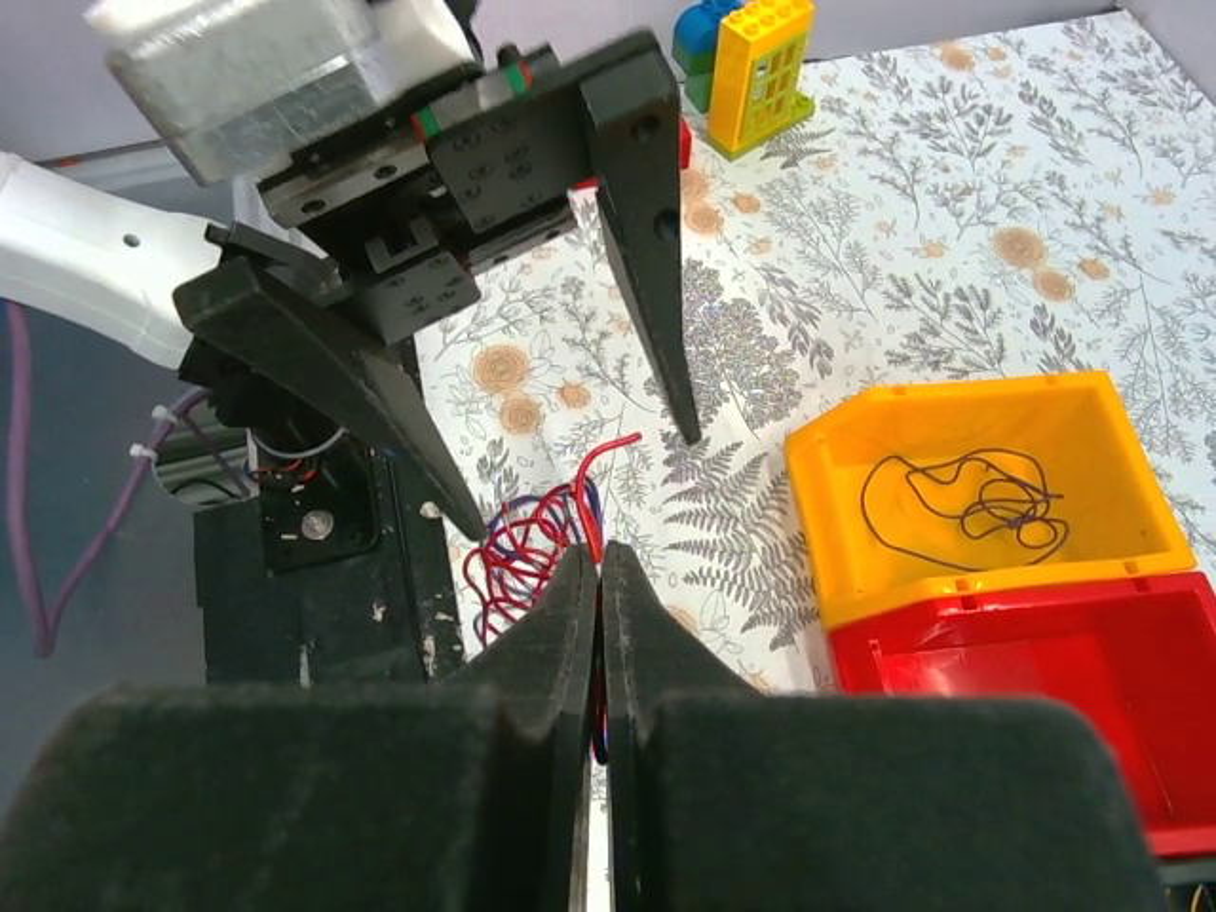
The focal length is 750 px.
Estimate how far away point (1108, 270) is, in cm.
55.5
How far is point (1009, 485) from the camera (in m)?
0.460
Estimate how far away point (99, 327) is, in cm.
35.3
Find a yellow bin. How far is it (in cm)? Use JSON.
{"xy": [931, 451], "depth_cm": 47.2}
